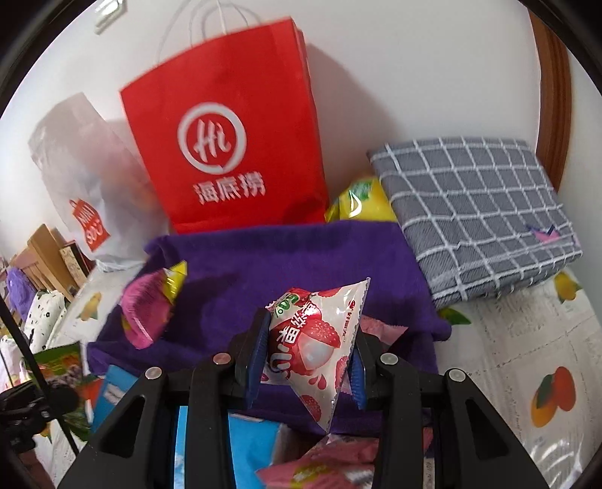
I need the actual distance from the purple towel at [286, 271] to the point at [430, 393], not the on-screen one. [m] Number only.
0.210
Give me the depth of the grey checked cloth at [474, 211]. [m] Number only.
0.225
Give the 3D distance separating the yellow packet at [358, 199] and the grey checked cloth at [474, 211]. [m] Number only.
0.151
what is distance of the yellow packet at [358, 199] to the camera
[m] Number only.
0.272
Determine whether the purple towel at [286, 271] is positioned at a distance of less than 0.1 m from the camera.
no
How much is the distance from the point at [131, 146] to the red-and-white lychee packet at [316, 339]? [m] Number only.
0.400
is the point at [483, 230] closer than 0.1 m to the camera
no
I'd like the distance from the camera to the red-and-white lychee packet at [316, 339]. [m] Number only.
0.095
